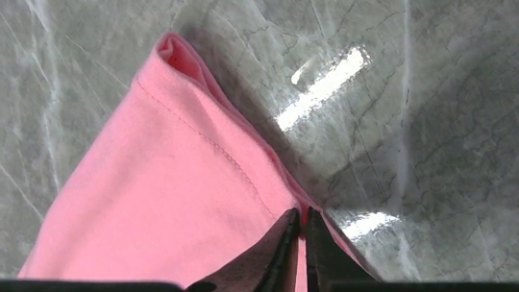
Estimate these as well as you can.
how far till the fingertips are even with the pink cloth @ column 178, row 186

27 mm

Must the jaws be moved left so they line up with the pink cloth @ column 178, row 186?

Yes

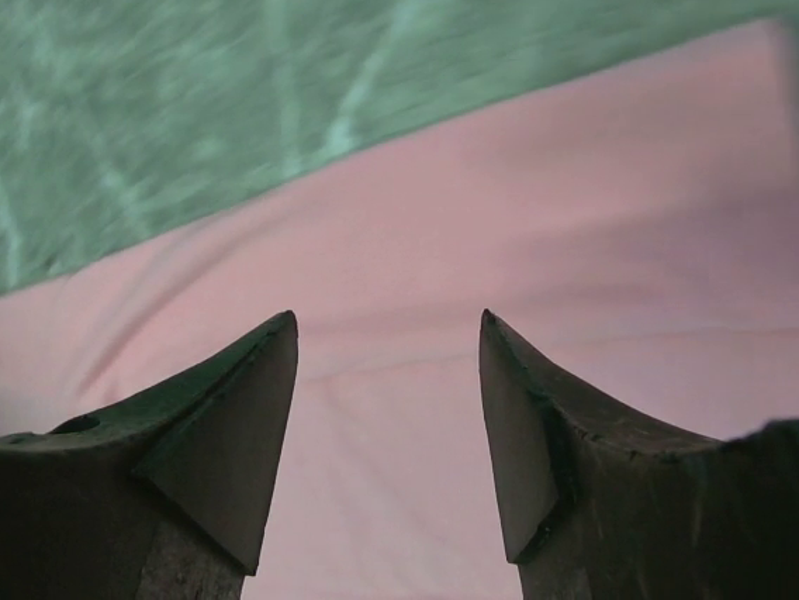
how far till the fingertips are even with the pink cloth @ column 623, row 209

60 mm

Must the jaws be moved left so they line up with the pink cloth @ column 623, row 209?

No

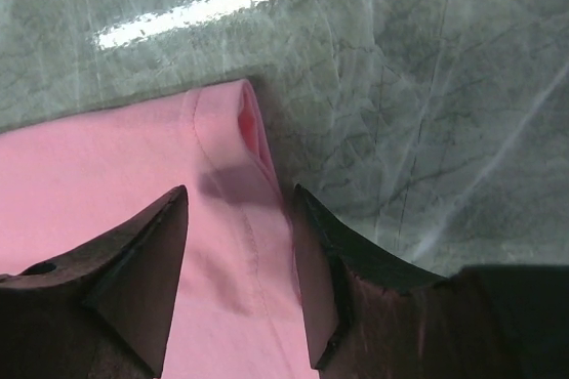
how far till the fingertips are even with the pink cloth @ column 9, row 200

26 mm

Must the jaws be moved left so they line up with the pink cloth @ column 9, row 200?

Yes

